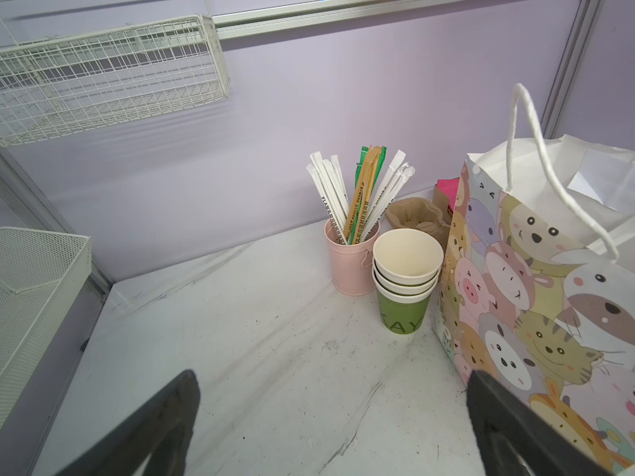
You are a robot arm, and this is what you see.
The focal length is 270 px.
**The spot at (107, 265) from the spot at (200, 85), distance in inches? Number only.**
17.1

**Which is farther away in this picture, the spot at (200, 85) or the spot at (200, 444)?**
spot at (200, 85)

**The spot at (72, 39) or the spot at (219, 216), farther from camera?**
spot at (219, 216)

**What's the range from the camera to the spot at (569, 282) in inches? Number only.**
6.2

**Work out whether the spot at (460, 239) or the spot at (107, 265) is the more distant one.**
spot at (107, 265)

